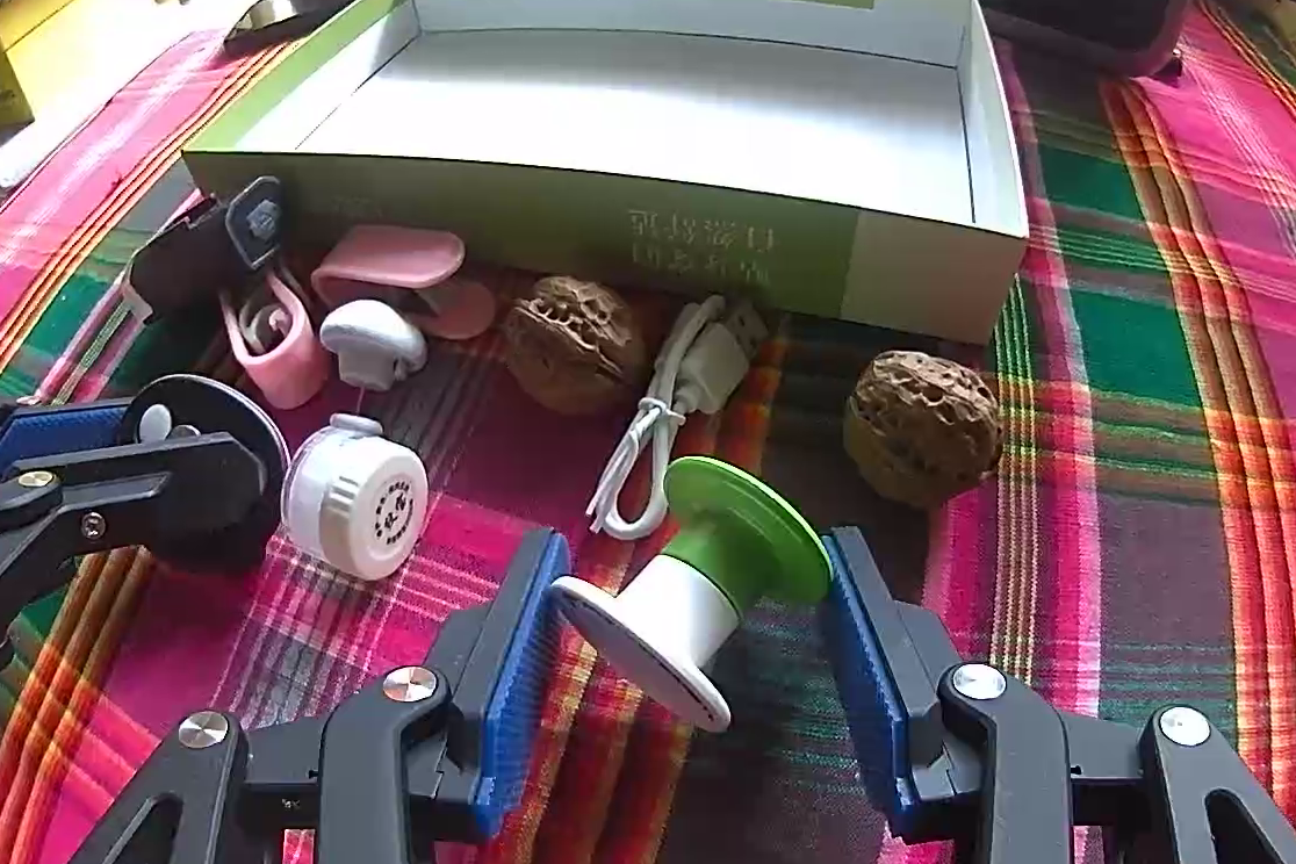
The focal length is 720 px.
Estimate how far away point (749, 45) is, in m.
0.260
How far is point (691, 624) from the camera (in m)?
0.098
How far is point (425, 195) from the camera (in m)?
0.171
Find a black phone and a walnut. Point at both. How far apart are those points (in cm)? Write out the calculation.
Black phone: at (280, 14), depth: about 32.1 cm
Walnut: at (919, 412), depth: about 12.4 cm
Difference across the image: about 34.0 cm
Depth difference = 32.1 - 12.4 = 19.7 cm
Distance = sqrt(difference across the image^2 + depth difference^2) = sqrt(34.0^2 + 19.7^2) = 39.3 cm
